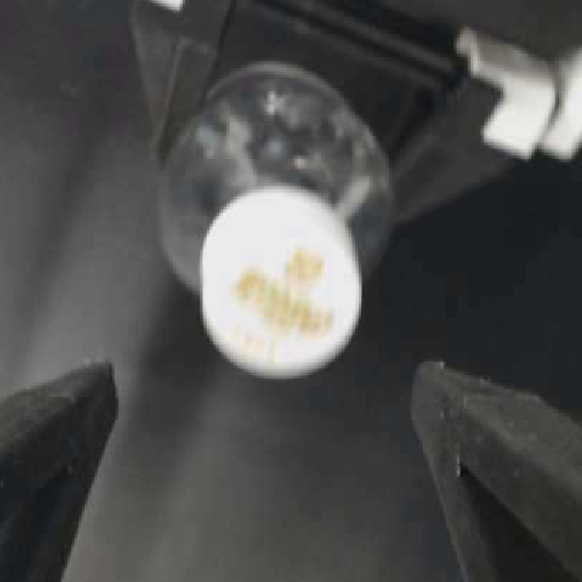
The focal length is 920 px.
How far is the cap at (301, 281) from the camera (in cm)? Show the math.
Physical size ≈ 3.1 cm
Endpoints: (200, 281), (359, 281)
Size in the image = 359 - 200 = 159 px
Distance from the camera = focal length * physical size / size in the image = 920 * 3.1 / 159 = 17.9 cm
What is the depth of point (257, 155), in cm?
23.4
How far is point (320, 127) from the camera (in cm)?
24.0
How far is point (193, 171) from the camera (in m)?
0.245
